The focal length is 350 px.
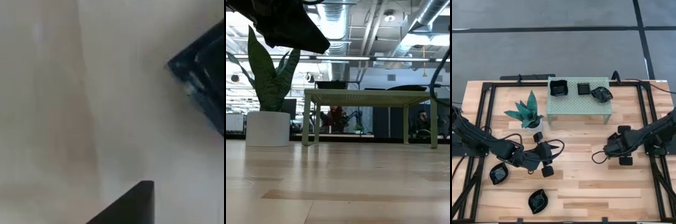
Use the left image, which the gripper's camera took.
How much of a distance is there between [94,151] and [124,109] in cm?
1.7

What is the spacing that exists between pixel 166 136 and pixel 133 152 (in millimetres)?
12

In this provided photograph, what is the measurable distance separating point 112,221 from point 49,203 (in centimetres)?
4.5

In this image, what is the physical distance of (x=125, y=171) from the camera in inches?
4.50

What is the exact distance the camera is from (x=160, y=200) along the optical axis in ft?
0.393

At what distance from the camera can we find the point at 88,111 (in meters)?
0.106

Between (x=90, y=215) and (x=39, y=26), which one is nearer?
(x=39, y=26)

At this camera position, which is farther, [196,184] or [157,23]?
[196,184]

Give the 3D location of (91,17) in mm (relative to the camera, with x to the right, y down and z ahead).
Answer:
(-5, -25, 97)

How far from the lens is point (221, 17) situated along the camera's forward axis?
0.325ft

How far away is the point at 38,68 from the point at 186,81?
40 mm

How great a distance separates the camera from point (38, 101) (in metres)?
0.104

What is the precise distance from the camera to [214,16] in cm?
9.9

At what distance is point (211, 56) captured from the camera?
9.5 cm

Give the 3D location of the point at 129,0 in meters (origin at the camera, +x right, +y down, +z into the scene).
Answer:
(0.005, -0.029, 0.096)

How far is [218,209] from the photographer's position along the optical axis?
0.124m

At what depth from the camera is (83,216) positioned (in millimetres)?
119

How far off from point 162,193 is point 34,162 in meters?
0.043

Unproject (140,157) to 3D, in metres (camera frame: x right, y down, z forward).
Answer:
(0.009, 0.015, 0.113)

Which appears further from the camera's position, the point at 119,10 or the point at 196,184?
the point at 196,184
